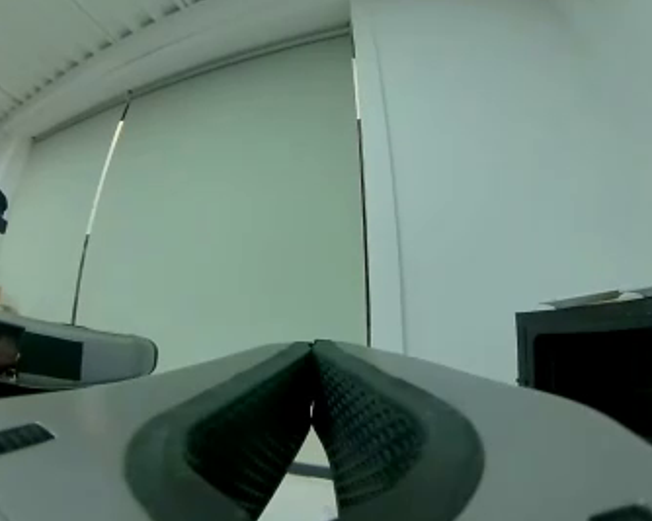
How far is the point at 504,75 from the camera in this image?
35.77 inches

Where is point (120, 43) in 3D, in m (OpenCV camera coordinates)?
(-1.643, -1.622, 1.637)

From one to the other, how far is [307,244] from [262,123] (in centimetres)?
71.3

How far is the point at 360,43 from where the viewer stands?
1107mm

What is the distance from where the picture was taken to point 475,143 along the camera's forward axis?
0.909 meters

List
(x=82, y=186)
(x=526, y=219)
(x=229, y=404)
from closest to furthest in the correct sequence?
(x=229, y=404) → (x=526, y=219) → (x=82, y=186)

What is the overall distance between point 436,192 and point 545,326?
2.019ft

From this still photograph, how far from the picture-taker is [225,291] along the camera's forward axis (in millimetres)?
1276

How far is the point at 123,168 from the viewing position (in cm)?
168.3

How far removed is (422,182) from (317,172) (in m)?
0.500

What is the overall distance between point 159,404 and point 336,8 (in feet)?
6.172

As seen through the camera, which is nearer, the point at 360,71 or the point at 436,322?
the point at 436,322

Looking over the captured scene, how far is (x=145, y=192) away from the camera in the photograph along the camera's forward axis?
61.45 inches

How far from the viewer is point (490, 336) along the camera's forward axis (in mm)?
807

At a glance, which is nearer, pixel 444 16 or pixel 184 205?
pixel 444 16

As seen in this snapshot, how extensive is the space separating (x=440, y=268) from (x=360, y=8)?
1.317 meters

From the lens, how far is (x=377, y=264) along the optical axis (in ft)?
3.029

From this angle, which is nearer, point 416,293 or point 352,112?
point 416,293

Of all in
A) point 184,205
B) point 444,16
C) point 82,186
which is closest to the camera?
point 444,16

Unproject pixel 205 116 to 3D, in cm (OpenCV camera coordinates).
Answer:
(-72.2, -83.7, 154.6)

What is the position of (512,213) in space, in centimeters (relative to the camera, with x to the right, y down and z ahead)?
(58.4, -12.6, 84.1)

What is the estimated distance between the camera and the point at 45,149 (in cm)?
221.9

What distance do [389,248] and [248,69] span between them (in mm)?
1439
